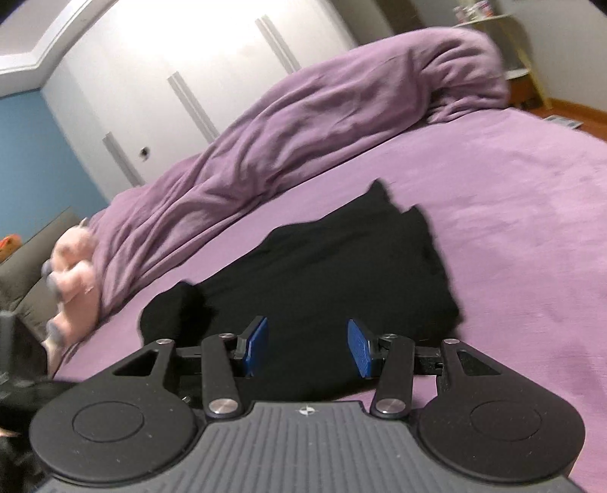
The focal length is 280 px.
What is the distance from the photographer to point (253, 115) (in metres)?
0.65

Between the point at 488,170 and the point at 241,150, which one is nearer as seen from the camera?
the point at 488,170

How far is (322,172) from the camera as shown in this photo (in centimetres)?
59.4

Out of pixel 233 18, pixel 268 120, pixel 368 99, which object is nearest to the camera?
pixel 368 99

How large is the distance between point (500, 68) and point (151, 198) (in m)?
1.02

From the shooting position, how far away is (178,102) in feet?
6.04

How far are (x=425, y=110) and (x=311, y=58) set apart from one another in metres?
1.72

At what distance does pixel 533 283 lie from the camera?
0.486 feet

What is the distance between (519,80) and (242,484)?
2.31m

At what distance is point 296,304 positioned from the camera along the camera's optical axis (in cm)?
26.6

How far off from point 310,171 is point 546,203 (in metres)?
0.48

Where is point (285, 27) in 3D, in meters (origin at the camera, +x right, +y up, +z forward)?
(-0.157, 1.710, 1.600)

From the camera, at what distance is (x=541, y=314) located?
0.423 ft

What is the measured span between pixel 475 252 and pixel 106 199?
2.87 metres

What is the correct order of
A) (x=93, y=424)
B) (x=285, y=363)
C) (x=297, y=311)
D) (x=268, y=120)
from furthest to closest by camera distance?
1. (x=268, y=120)
2. (x=297, y=311)
3. (x=285, y=363)
4. (x=93, y=424)

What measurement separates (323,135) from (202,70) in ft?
6.11

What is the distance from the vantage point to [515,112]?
36.2 cm

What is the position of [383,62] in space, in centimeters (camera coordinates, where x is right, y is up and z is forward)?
(15.9, 39.8, 46.8)

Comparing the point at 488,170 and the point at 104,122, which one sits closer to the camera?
the point at 488,170

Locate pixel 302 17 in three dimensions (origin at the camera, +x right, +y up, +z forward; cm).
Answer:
(-2.7, 179.1, 155.7)

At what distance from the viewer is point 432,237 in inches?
9.74

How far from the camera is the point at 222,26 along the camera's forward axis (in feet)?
5.11

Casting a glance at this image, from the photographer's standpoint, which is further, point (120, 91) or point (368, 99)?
point (120, 91)
